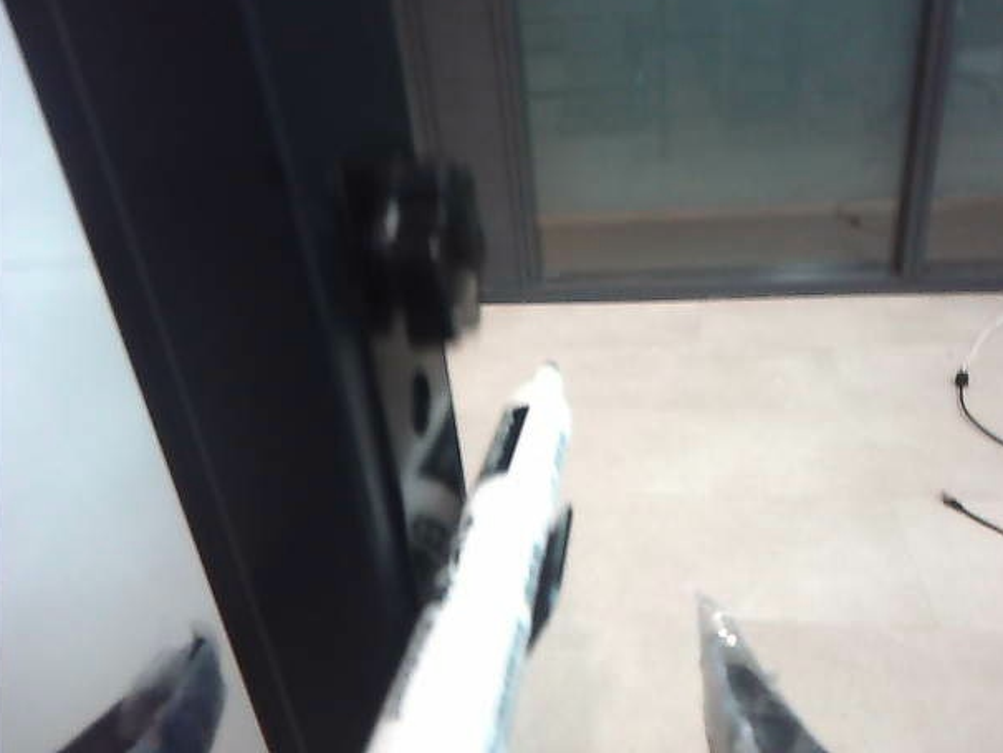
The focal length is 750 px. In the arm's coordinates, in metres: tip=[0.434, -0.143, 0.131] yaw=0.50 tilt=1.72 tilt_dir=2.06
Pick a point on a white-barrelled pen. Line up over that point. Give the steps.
White-barrelled pen: pixel (497, 570)
Spot straight below the gripper: (458, 646)
Offset right in the picture ≈ 0.004 m
Offset up in the picture ≈ 0.010 m
Picture right, in the arm's axes = (cos(yaw), sin(yaw)) = (cos(0.50), sin(0.50)) = (0.878, 0.479)
Picture up, in the arm's axes = (-sin(yaw), cos(yaw)) = (-0.479, 0.878)
Move = offset right × picture right + offset up × picture up = 0.004 × (0.878, 0.479) + 0.010 × (-0.479, 0.878) = (-0.001, 0.011) m
Target = tip + move = (0.434, -0.143) + (-0.001, 0.011) = (0.433, -0.132) m
Length of the move = √((-0.001)² + 0.011²) = 0.011 m
Lined up to begin with (within 0.02 m)? 0.011 < 0.02, so yes
